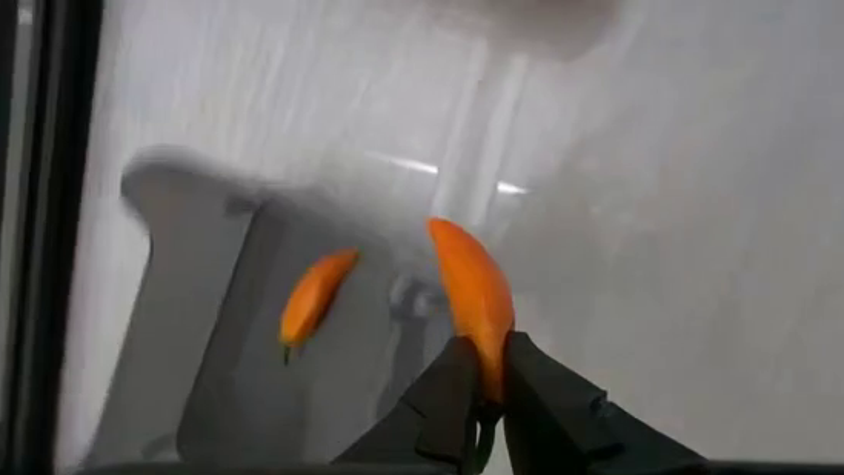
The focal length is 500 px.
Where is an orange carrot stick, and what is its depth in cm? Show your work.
Location: (472, 302)
Opposite edges: (451, 314), (511, 298)
Size in the image = √((511 - 451)² + (314 - 298)²) = 62 px
Actual size ≈ 1.4 cm
Distance from the camera = focal length · actual size / size in the image = 500 · 1.4 / 62 = 11.3 cm
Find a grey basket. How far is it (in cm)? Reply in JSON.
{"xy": [239, 354], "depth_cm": 27.2}
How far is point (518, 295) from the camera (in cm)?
23.7
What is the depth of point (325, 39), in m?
0.24
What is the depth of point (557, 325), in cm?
23.5
